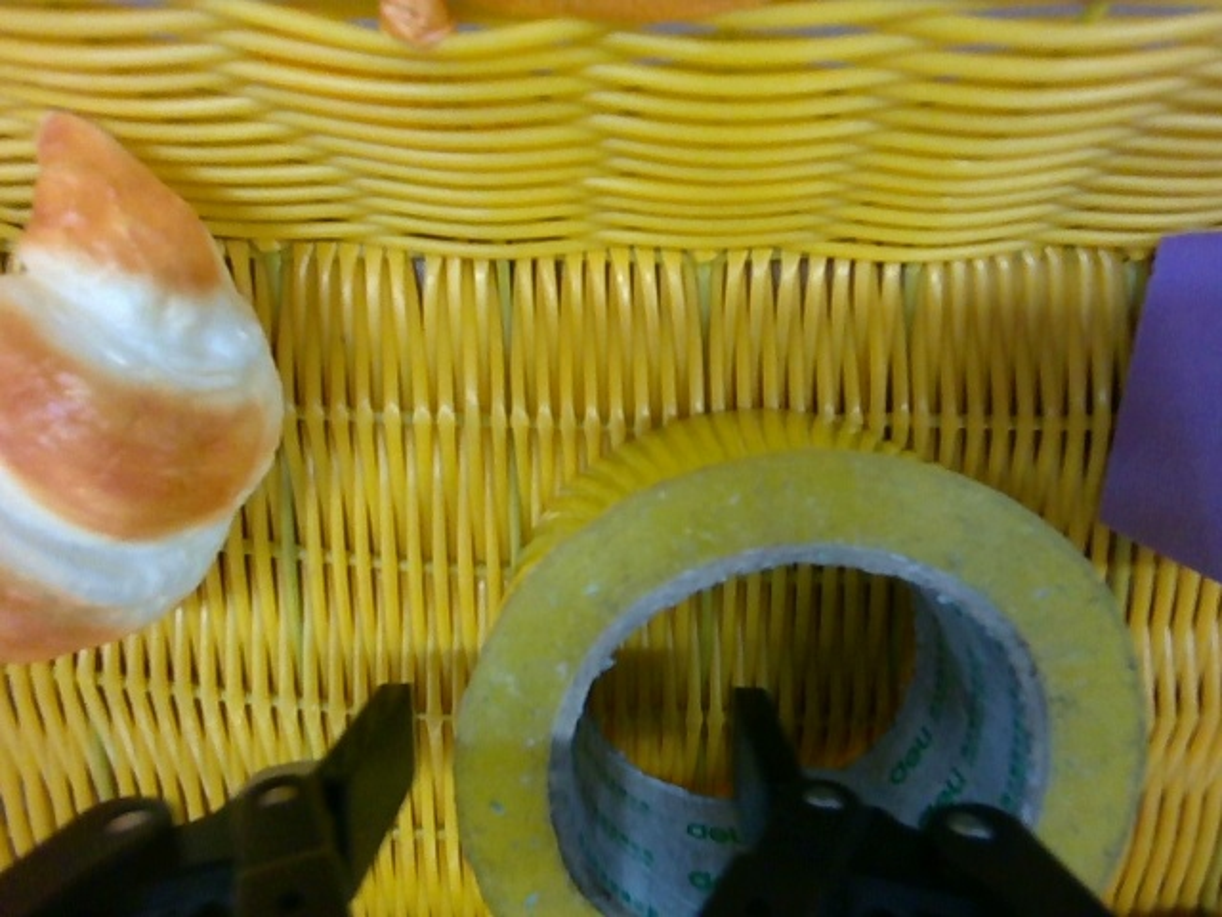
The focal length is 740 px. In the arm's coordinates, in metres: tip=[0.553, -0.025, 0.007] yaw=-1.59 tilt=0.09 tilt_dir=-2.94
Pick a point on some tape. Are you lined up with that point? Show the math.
Tape: at (1020, 711)
Going straight down, the gripper lands at: (570, 746)
Offset right in the image: about 0.078 m
Offset up in the image: about 0.025 m
Image right, in the arm's axes = (cos(yaw), sin(yaw)) = (cos(-1.59), sin(-1.59)) = (-0.019, -1.000)
Image up, in the arm's axes = (-sin(yaw), cos(yaw)) = (1.000, -0.019)
Move = offset right * image right + offset up * image up = 0.078 * (-0.019, -1.000) + 0.025 * (1.000, -0.019) = (0.024, -0.078) m
Goal = tip + move = (0.553, -0.025) + (0.024, -0.078) = (0.577, -0.103) m
Length of the move = sqrt(0.024^2 + (-0.078)^2) = 0.082 m
Lined up (within 0.02 m)? 0.082 >= 0.02, so no
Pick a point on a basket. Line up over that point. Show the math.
Basket: at (520, 247)
Going straight down, the gripper lands at: (570, 746)
Offset right in the image: about -0.007 m
Offset up in the image: about 0.107 m
Image right, in the arm's axes = (cos(yaw), sin(yaw)) = (cos(-1.59), sin(-1.59)) = (-0.019, -1.000)
Image up, in the arm's axes = (-sin(yaw), cos(yaw)) = (1.000, -0.019)
Move = offset right * image right + offset up * image up = -0.007 * (-0.019, -1.000) + 0.107 * (1.000, -0.019) = (0.107, 0.005) m
Goal = tip + move = (0.553, -0.025) + (0.107, 0.005) = (0.660, -0.020) m
Length of the move = sqrt(0.107^2 + 0.005^2) = 0.107 m
Already lined up (within 0.02 m)? 0.107 >= 0.02, so no
